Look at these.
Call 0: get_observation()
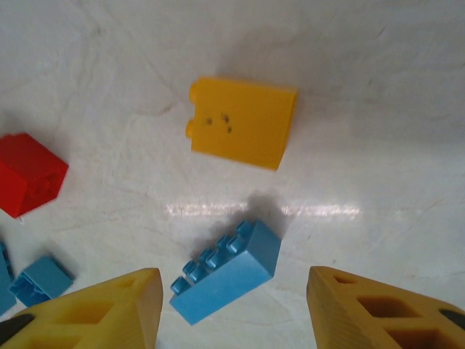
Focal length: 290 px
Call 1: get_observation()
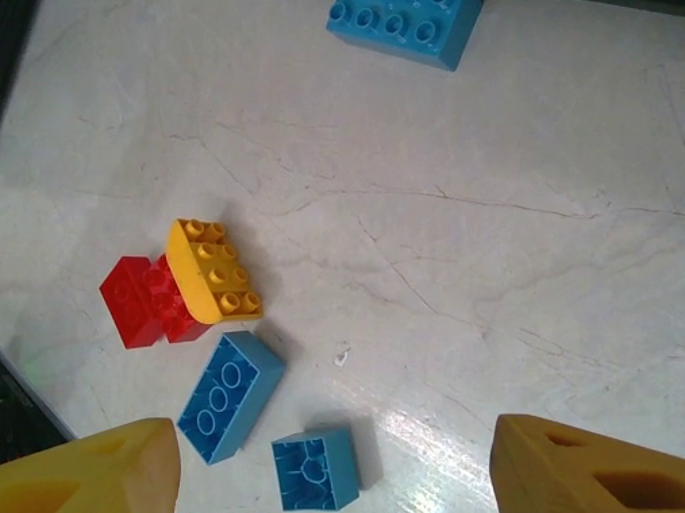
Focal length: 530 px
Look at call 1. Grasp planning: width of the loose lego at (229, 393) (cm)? 3.7
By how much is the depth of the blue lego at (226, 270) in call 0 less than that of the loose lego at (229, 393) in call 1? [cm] 13.2
